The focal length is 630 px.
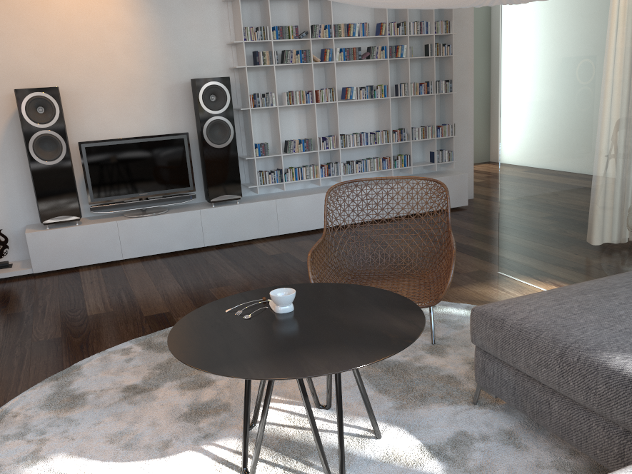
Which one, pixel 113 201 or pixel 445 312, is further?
pixel 113 201

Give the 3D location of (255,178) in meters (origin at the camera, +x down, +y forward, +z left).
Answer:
(-0.50, 5.39, 0.51)

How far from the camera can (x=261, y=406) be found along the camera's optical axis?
97.9 inches

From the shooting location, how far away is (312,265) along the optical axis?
121 inches

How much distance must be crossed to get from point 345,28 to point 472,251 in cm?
224

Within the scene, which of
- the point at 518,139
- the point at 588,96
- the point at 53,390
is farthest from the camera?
the point at 518,139

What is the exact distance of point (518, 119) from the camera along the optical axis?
364 centimetres

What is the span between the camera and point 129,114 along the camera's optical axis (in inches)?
201

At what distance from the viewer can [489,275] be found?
13.0 ft

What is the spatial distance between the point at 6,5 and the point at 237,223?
2.27 meters

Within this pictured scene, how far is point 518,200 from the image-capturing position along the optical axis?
3.73 metres

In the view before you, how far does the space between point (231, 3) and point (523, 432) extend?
4.25 metres

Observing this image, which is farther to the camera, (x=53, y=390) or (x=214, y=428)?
(x=53, y=390)

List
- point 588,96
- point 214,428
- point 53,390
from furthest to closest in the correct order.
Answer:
1. point 588,96
2. point 53,390
3. point 214,428

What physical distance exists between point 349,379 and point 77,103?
11.3ft

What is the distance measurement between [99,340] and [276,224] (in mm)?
2260

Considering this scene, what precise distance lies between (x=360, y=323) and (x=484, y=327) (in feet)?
1.65

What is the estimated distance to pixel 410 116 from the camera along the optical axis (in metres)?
5.80

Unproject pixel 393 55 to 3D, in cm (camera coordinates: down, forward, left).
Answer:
(-159, 564, -68)

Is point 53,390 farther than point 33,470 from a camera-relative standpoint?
Yes

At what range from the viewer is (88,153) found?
16.0ft

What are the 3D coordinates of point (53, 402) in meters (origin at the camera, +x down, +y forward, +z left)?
(0.70, 2.67, 1.11)

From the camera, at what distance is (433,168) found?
604 centimetres
